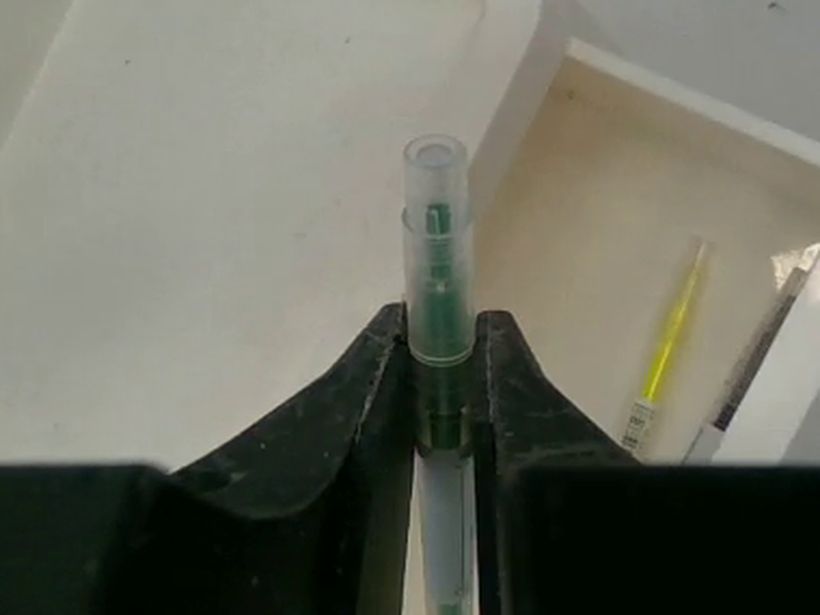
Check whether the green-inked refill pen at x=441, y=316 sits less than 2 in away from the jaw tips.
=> Yes.
